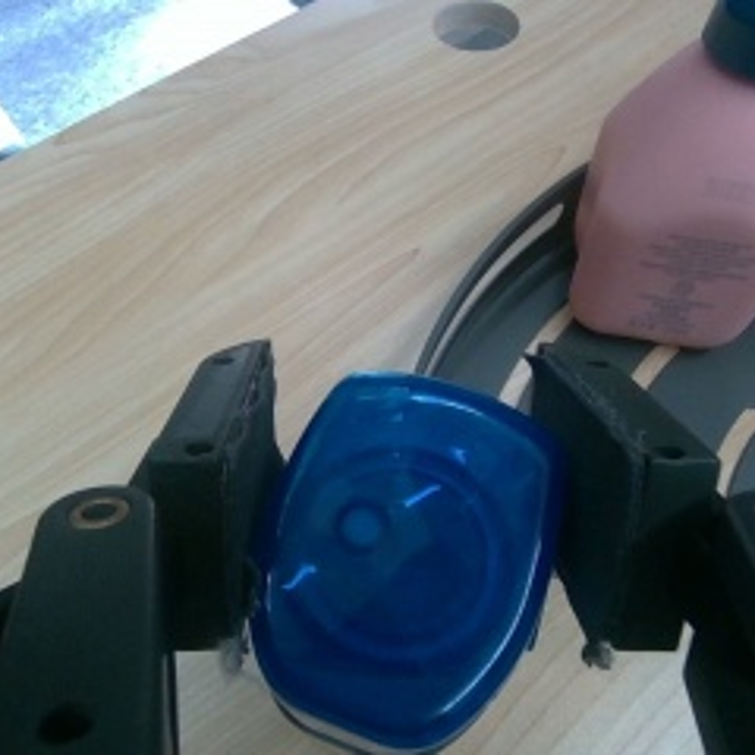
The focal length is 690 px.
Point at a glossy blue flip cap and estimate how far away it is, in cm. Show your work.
Position in the image: (407, 533)
Edges: (260, 530), (544, 601)
Size in the image = √((544 − 260)² + (601 − 530)²) = 293 px
Real size ≈ 3.8 cm
Depth = focal length × real size ÷ size in the image = 690 × 3.8 ÷ 293 = 8.9 cm
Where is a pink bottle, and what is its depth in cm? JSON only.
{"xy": [703, 199], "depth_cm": 20.7}
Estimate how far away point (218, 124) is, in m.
0.364
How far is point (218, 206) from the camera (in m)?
0.333
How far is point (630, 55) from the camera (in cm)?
37.4
